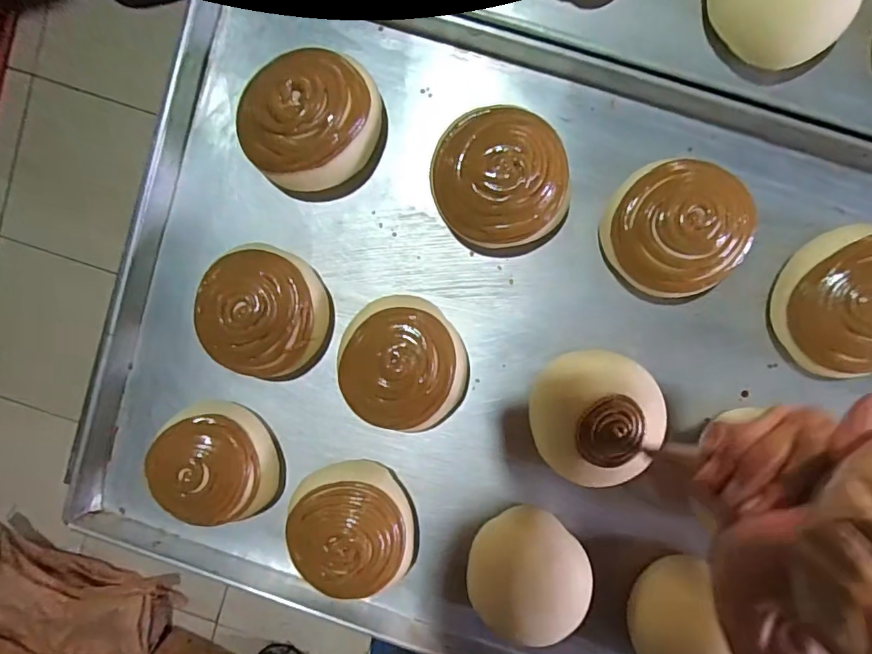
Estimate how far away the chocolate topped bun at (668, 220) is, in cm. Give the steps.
Opposite edges: (599, 229), (756, 229)
Physical size: about 10.8 cm
Size in the image = 756 - 599 = 157 px
Focal length: about 520 px
Depth = focal length * physical size / size in the image = 520 * 10.8 / 157 = 35.8 cm
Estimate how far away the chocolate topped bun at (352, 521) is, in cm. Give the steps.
Opposite edges: (351, 459), (351, 600)
Physical size: about 10.7 cm
Size in the image = 600 - 459 = 141 px
Depth = focal length * physical size / size in the image = 520 * 10.7 / 141 = 39.5 cm
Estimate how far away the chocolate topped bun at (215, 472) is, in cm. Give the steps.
Opposite edges: (144, 466), (285, 466)
Physical size: about 11.0 cm
Size in the image = 285 - 144 = 141 px
Depth = focal length * physical size / size in the image = 520 * 11.0 / 141 = 40.6 cm
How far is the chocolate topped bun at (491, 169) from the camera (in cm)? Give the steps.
Opposite edges: (500, 105), (500, 251)
Physical size: about 10.1 cm
Size in the image = 251 - 105 = 146 px
Depth = focal length * physical size / size in the image = 520 * 10.1 / 146 = 36.0 cm
